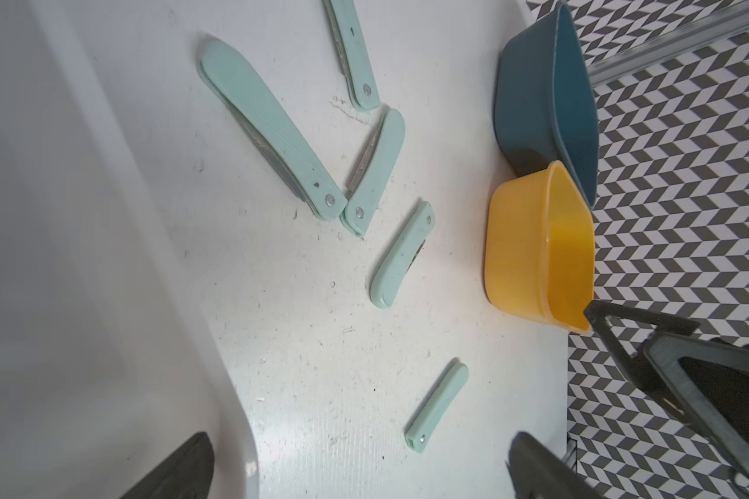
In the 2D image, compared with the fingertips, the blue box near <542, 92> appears higher.
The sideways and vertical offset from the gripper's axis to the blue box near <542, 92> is 212 mm to the right and 105 mm up.
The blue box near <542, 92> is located 392 mm from the end effector's fingertips.
